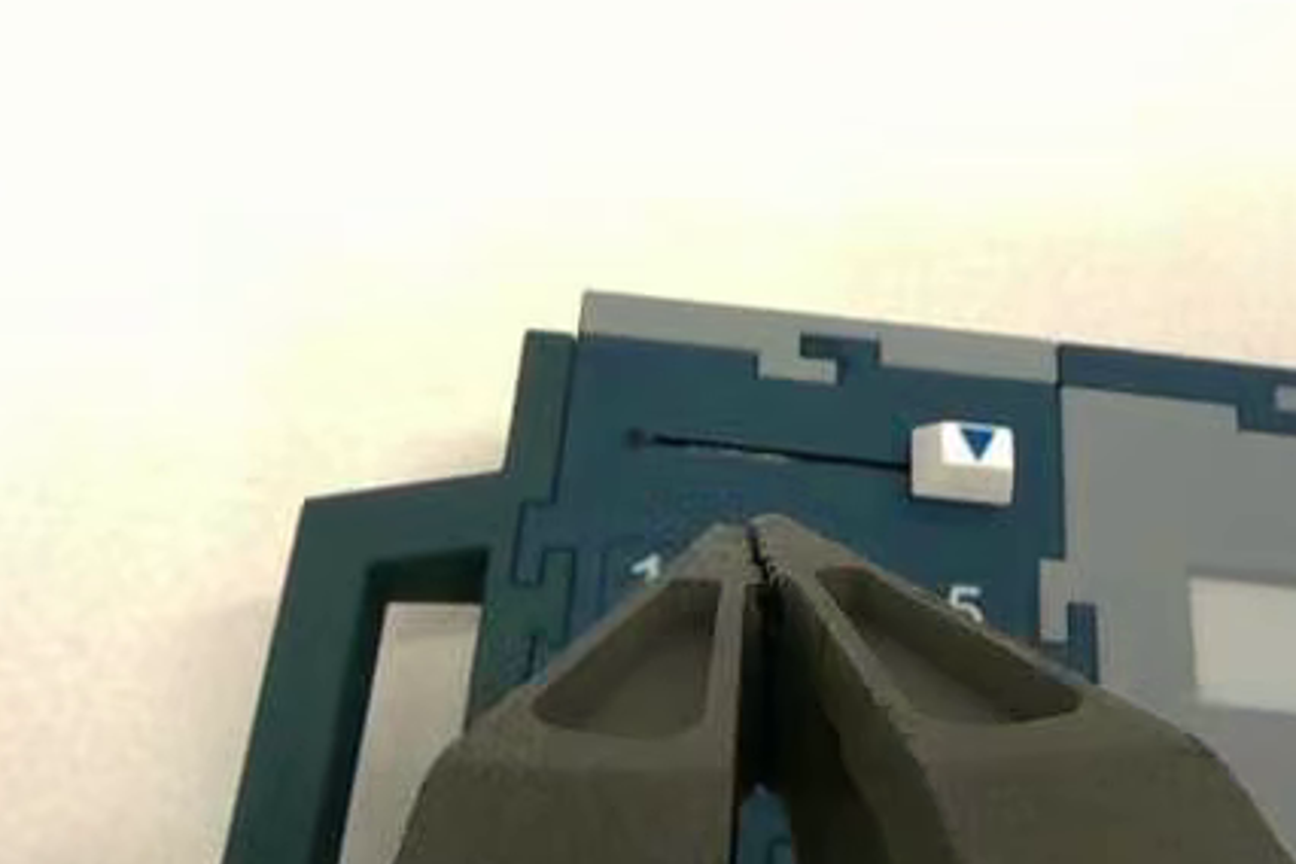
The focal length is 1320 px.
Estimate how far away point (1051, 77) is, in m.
0.414
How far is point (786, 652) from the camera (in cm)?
11.9
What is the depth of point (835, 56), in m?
0.413
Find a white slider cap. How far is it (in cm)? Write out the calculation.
Position in the image: (962, 460)
Edges: (911, 463), (1014, 463)
Size in pixels = 1014 − 911 = 103 px
Real size ≈ 1.9 cm
Depth = focal length × real size ÷ size in pixels = 1320 × 1.9 ÷ 103 = 24.3 cm
